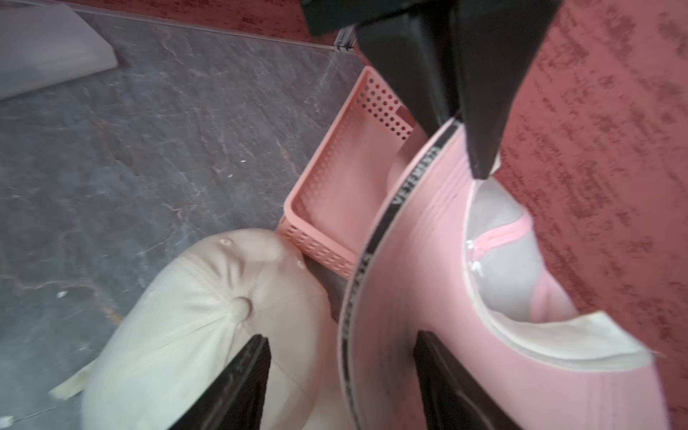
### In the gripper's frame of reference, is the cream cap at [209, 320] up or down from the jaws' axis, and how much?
down by 3.4 centimetres

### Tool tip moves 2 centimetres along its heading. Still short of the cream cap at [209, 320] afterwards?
yep

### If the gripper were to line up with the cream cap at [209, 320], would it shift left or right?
left

